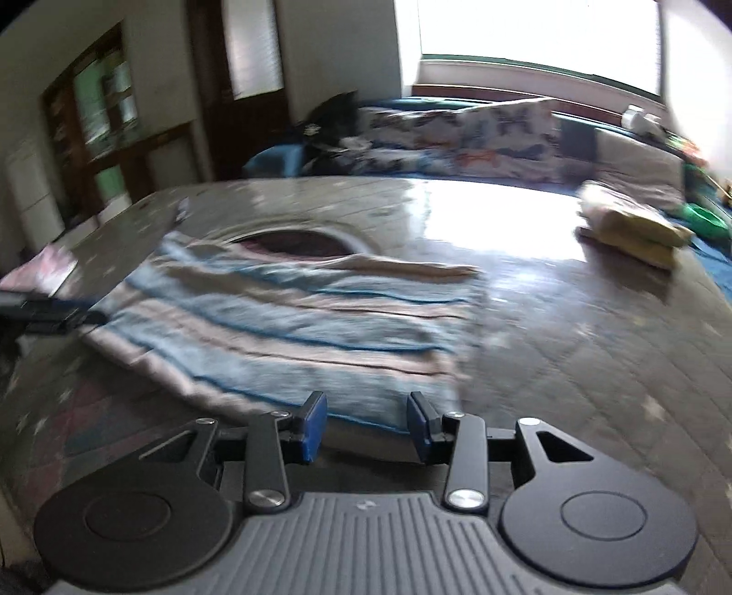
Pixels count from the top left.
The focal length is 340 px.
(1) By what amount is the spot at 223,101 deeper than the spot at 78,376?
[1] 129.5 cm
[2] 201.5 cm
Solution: [2]
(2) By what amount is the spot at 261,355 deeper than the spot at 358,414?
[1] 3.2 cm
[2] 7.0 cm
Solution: [2]
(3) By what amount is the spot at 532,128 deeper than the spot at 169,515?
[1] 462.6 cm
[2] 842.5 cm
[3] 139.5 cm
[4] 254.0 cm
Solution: [3]
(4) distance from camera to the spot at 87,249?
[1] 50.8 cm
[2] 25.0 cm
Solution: [1]
